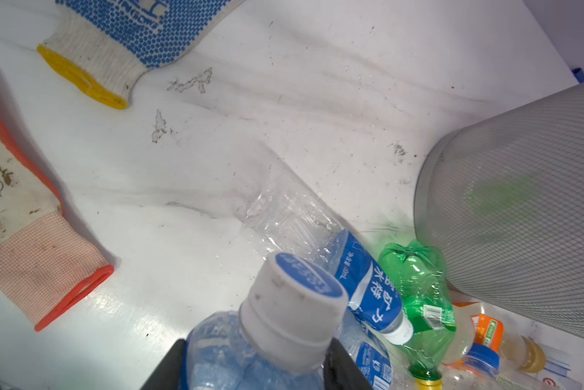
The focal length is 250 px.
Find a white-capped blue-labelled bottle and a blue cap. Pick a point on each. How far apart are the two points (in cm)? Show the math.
White-capped blue-labelled bottle: pixel (373, 296), depth: about 22.1 cm
Blue cap: pixel (482, 353), depth: about 28.4 cm
Difference in the image plane: about 17.7 cm
Depth difference = 28.4 - 22.1 = 6.3 cm
Total distance = sqrt(difference in the image plane^2 + depth difference^2) = sqrt(17.7^2 + 6.3^2) = 18.8 cm
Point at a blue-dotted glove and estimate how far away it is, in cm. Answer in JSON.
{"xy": [112, 40], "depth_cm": 21.5}
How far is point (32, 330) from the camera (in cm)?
20.7
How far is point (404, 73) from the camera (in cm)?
30.6
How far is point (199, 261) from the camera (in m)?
0.24
